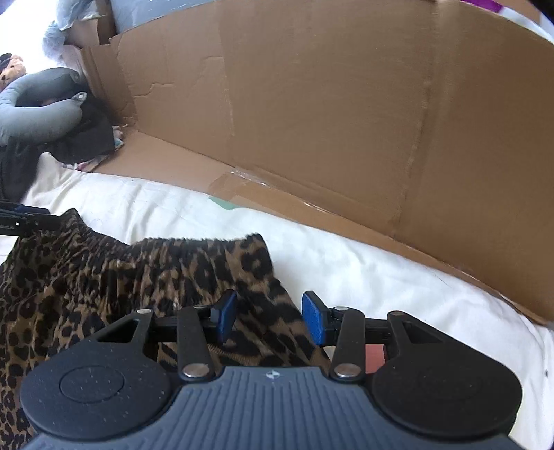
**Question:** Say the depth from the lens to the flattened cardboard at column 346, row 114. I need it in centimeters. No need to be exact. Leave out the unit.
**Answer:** 19

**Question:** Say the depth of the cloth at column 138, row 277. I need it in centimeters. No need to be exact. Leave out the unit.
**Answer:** 18

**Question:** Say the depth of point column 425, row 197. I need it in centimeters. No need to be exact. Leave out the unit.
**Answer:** 18

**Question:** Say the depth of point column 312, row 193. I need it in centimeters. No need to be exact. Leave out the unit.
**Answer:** 28

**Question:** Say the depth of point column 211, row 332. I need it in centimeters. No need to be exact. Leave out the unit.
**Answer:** 9

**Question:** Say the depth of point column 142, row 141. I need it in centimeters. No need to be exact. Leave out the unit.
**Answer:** 47

